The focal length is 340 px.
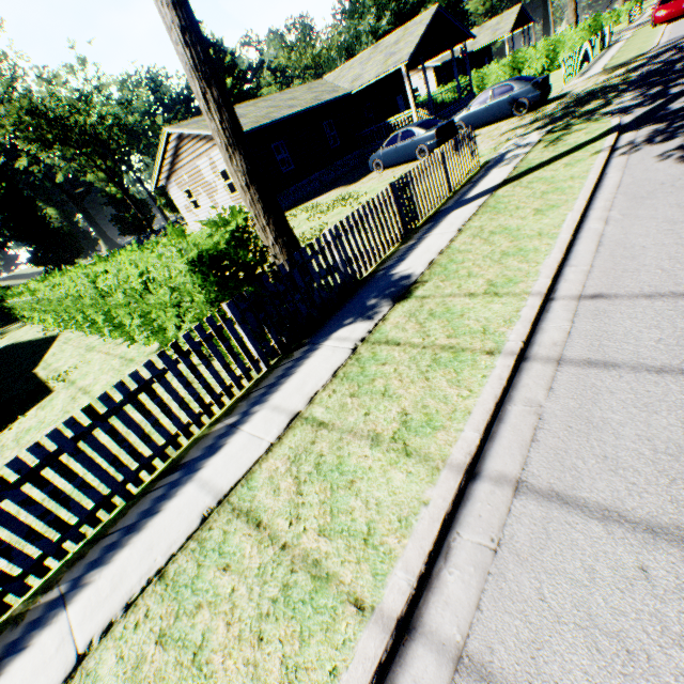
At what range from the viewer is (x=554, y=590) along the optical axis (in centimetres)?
206

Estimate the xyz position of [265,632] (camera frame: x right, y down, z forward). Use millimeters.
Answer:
(-531, 2017, 2377)

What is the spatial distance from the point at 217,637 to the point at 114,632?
1052 millimetres

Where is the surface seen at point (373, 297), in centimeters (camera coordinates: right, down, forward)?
(56, -79, 610)

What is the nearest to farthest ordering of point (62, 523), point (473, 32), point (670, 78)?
point (62, 523) → point (670, 78) → point (473, 32)

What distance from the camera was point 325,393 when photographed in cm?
433

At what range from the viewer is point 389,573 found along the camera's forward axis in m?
2.38

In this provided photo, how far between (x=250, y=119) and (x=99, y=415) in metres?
20.7

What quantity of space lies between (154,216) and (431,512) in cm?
8477

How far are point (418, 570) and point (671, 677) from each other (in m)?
1.27

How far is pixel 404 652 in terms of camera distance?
6.89 feet

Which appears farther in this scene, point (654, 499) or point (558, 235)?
point (558, 235)

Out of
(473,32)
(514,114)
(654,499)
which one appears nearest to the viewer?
(654,499)

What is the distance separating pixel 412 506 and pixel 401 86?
3504cm

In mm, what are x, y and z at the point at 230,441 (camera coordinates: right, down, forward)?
(-1402, 1254, 4293)

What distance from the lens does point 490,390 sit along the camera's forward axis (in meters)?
3.35

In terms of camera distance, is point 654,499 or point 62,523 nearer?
point 654,499

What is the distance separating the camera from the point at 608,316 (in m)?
3.70

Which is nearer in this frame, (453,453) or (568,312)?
(453,453)

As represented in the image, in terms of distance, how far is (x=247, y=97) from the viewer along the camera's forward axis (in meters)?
63.2

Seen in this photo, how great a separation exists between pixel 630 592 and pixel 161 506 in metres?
4.12

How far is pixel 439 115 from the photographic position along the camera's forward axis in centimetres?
2386

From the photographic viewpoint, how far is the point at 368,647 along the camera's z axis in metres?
2.09
